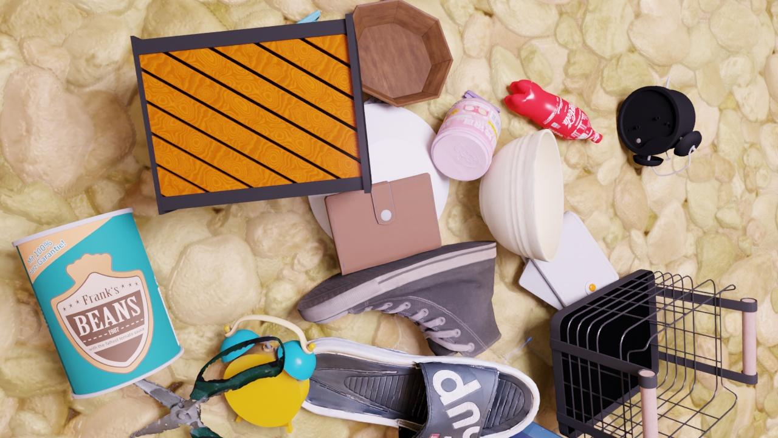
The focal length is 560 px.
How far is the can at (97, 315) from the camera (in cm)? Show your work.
Edge pixels: (70, 222), (129, 383)
True size across the line of sight ≈ 15.7 cm
Size in the image = √((129 − 70)² + (383 − 222)²) = 171 px
Depth = focal length × true size ÷ size in the image = 560 × 15.7 ÷ 171 = 51.4 cm
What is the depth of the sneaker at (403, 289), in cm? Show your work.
Edge pixels: (297, 308), (492, 298)
True size across the line of sight ≈ 21.5 cm
Size in the image = √((492 − 297)² + (308 − 298)²) = 195 px
Depth = focal length × true size ÷ size in the image = 560 × 21.5 ÷ 195 = 61.7 cm
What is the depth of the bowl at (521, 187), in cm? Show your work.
Edge pixels: (542, 129), (542, 261)
True size across the line of sight ≈ 15.3 cm
Size in the image = 261 − 129 = 132 px
Depth = focal length × true size ÷ size in the image = 560 × 15.3 ÷ 132 = 64.9 cm
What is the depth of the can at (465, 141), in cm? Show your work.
Edge pixels: (486, 100), (448, 177)
True size across the line of sight ≈ 9.7 cm
Size in the image = √((486 − 448)² + (177 − 100)²) = 86 px
Depth = focal length × true size ÷ size in the image = 560 × 9.7 ÷ 86 = 63.2 cm
